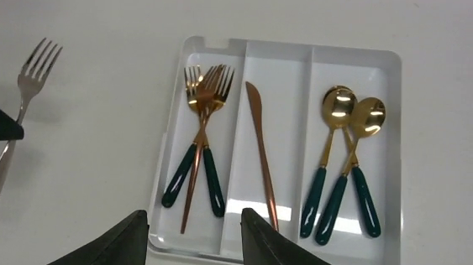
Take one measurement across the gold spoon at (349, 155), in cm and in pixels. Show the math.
Physical span ≈ 16.1 cm
Opposite edges: (318, 224), (376, 98)
Apparent span = sqrt((376 - 318)^2 + (224 - 98)^2) = 139 px
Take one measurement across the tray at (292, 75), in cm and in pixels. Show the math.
Physical span ≈ 27.8 cm
Opposite edges: (162, 146), (400, 166)
Apparent span = sqrt((400 - 162)^2 + (166 - 146)^2) = 239 px
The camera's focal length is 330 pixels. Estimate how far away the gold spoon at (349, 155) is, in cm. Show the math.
Depth = focal length * physical span / apparent span = 330 * 16.1 / 139 = 38.2 cm
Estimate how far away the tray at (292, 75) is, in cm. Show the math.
Depth = focal length * physical span / apparent span = 330 * 27.8 / 239 = 38.4 cm
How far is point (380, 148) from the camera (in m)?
0.394
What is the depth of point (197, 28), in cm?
45.9
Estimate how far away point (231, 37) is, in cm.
45.0
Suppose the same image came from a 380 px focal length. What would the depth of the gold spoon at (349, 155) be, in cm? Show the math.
Depth = focal length * physical span / apparent span = 380 * 16.1 / 139 = 44.0 cm
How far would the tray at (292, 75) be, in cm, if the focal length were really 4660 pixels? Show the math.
Depth = focal length * physical span / apparent span = 4660 * 27.8 / 239 = 542.0 cm
